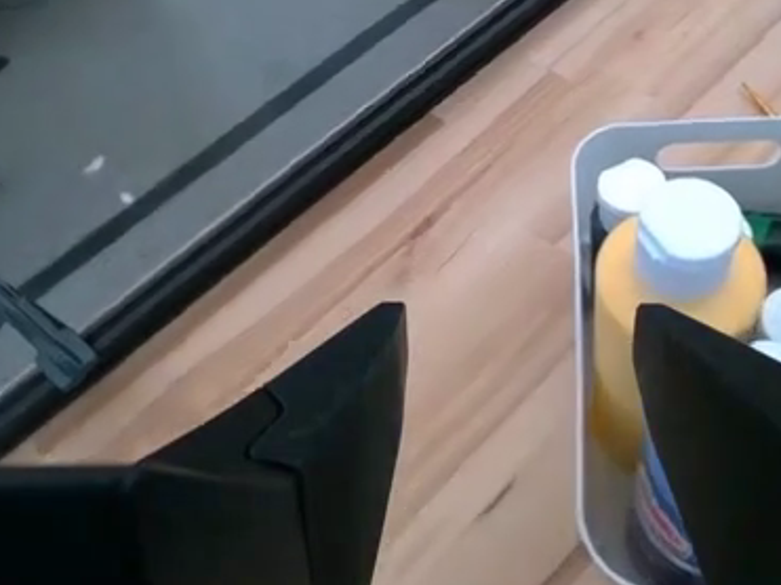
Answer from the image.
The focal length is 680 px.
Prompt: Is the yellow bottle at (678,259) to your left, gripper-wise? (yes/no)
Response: No

